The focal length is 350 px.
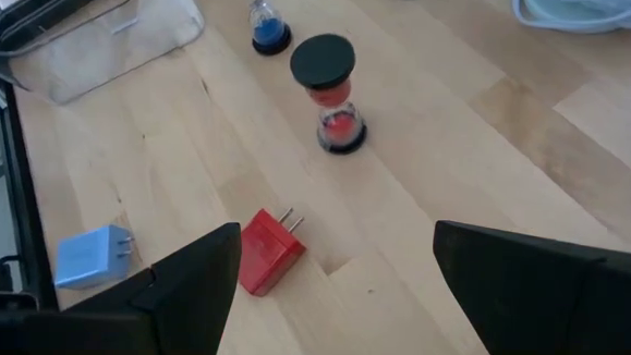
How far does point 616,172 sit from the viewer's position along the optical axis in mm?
269

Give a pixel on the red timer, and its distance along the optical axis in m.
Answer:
(330, 93), 0.253 m

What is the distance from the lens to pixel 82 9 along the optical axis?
51.8 centimetres

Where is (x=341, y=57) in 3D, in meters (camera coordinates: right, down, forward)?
(0.018, -0.083, 0.245)

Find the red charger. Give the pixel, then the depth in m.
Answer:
(265, 251), 0.278 m

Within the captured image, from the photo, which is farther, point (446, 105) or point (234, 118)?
point (234, 118)

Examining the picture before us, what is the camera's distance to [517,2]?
0.342 metres

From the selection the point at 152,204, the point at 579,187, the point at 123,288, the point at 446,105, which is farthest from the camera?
the point at 152,204

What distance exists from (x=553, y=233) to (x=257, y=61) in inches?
12.84

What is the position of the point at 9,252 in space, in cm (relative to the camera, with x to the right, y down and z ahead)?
(-32.8, 8.0, 37.0)

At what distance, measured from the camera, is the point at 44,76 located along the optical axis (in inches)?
18.75

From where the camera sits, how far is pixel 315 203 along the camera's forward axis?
12.40 inches

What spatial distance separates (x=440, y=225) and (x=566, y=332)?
0.157ft

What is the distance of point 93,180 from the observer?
0.385 m

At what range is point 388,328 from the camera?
26.2 centimetres

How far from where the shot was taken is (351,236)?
29.6 centimetres

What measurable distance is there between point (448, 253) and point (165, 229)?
0.303 m

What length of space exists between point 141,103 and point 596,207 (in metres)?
0.454

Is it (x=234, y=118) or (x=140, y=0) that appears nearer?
(x=234, y=118)
